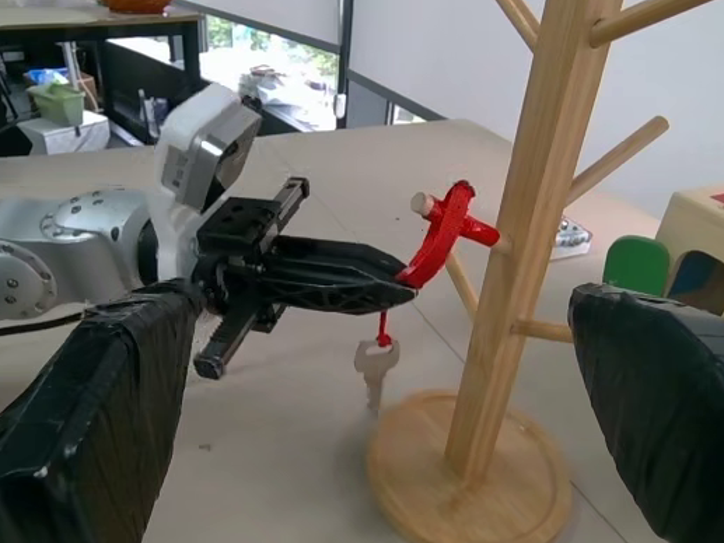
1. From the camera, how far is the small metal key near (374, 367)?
0.370 meters
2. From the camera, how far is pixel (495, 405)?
0.294 meters
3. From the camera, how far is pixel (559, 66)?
0.217 meters
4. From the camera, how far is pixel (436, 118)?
1.063 meters
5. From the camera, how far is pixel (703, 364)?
0.071 meters
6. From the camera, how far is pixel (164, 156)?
0.236 meters
